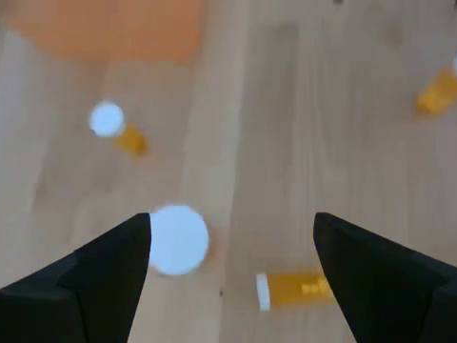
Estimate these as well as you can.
<question>Ranked by vertical place in the image, with rank 1 nearest the top edge, which of the bottle at (109, 127) or the wide white round cap at (179, 230) has the lower-numbered rank?</question>
<answer>The bottle.</answer>
<question>Quick one: tapping the wide white round cap at (179, 230) to move it nearer the bottle at (109, 127). left or right side, as seen in the image?</question>
<answer>Right.</answer>
<question>If you counted objects on each side of the photo's vertical midline, which side's count, right or left, would leave out the bottle at (109, 127)?</question>
<answer>Right.</answer>
